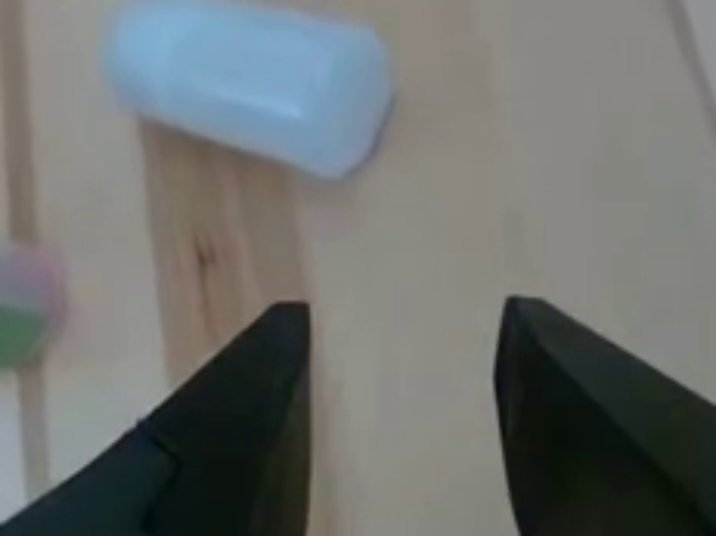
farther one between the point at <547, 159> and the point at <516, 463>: point at <547, 159>
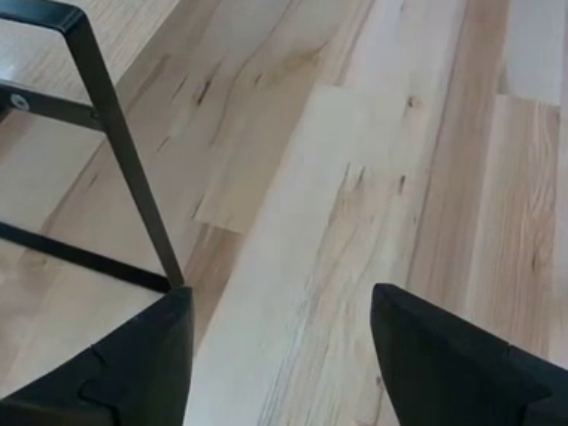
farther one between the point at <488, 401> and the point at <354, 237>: point at <354, 237>
